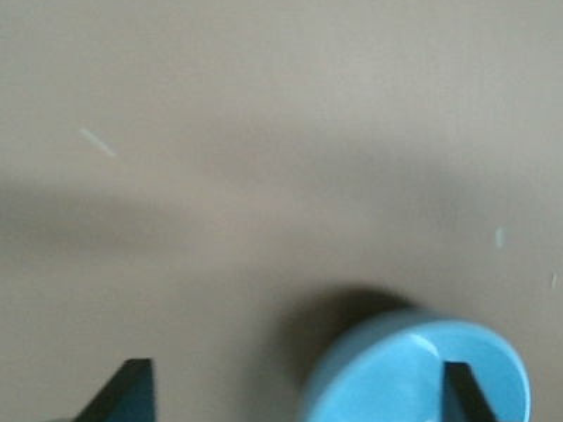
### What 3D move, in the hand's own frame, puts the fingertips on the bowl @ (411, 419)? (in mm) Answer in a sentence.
Using the gripper's own axes, the move from the fingertips to the bowl @ (411, 419) is 57 millimetres right, 84 millimetres down and 147 millimetres forward.

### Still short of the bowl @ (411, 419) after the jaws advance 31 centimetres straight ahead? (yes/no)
no

